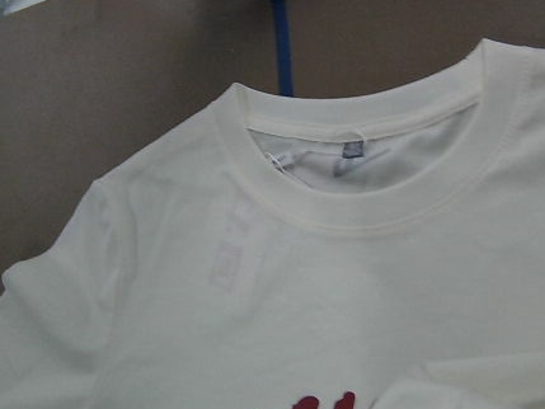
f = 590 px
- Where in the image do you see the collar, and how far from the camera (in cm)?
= (369, 186), 35.3 cm
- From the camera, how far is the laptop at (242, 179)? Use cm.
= no laptop in this image
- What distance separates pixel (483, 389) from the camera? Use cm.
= 29.9
